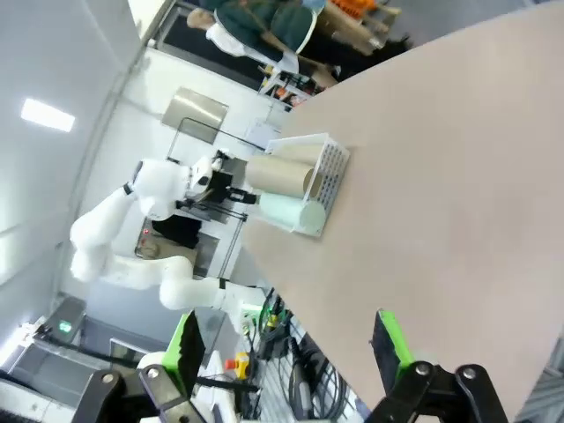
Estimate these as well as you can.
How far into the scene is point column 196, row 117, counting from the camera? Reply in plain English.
Point column 196, row 117 lies at roughly 13.4 ft from the camera.
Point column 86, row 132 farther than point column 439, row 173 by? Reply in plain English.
Relative to the camera, point column 86, row 132 is deeper than point column 439, row 173 by 9.5 ft.
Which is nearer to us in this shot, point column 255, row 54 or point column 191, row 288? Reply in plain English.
Comparing point column 255, row 54 and point column 191, row 288, the smaller distance from the camera belongs to point column 191, row 288.
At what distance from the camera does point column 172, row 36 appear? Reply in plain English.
Point column 172, row 36 lies at roughly 12.2 ft from the camera.
